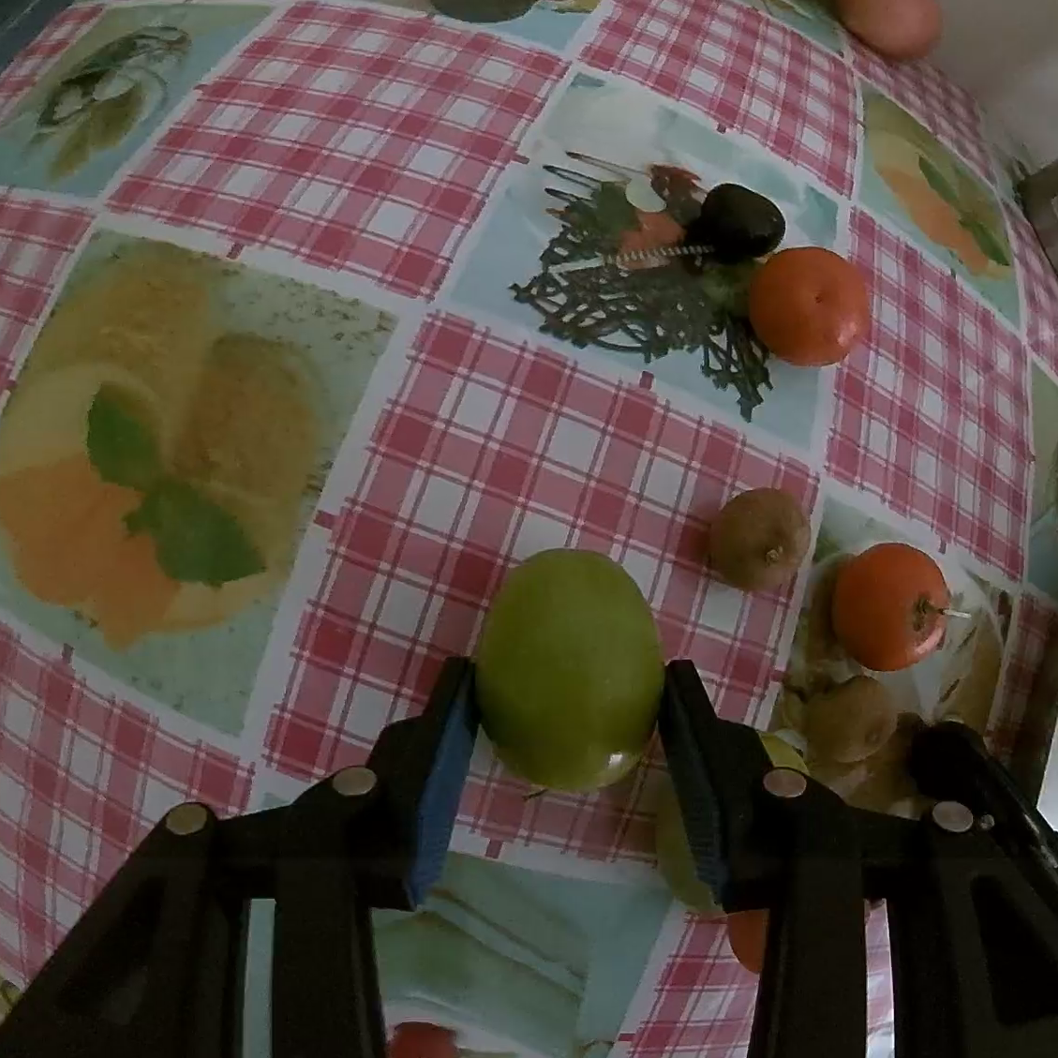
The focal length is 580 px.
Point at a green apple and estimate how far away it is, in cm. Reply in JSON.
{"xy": [569, 666], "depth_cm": 9.9}
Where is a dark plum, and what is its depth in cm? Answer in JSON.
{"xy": [734, 222], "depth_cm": 15.2}
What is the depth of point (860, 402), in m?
0.17
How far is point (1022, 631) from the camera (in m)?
0.18
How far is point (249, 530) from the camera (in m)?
0.12
